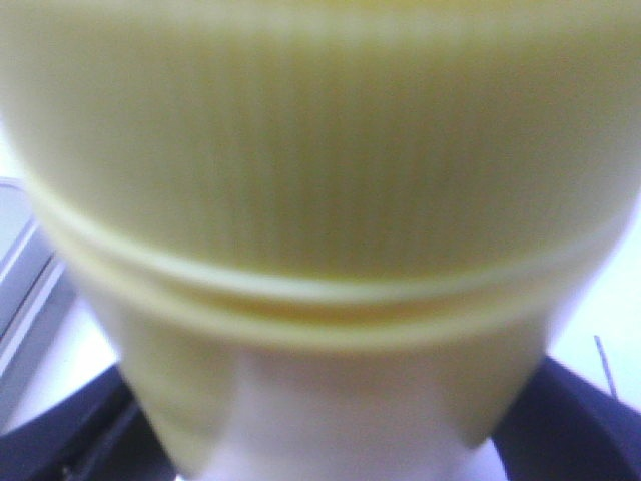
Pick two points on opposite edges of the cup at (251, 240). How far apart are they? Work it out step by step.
Physical size ≈ 13.6 cm
Endpoints: (53, 240), (615, 240)
Apparent size = 615 − 53 = 562 px
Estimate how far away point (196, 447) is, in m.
0.097
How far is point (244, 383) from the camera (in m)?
0.089
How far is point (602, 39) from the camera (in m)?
0.088
